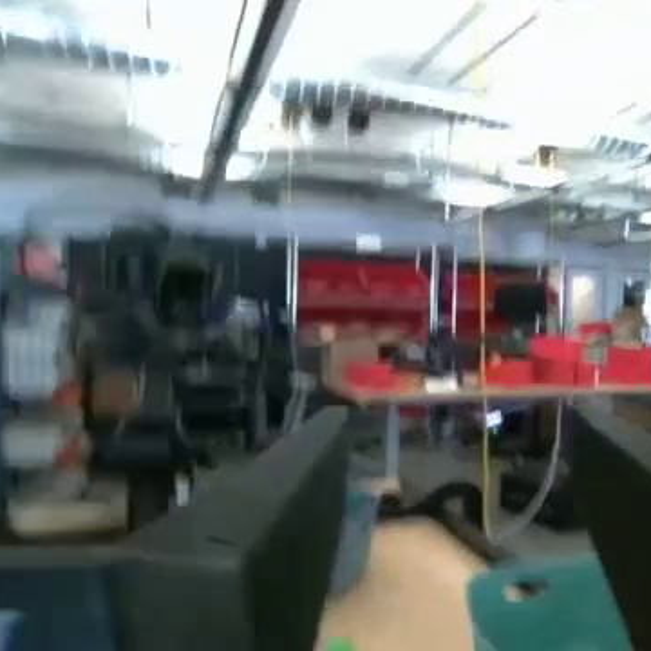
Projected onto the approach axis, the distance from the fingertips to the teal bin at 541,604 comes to 272 mm.
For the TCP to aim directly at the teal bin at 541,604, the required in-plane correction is 103 mm to the right and 325 mm down.
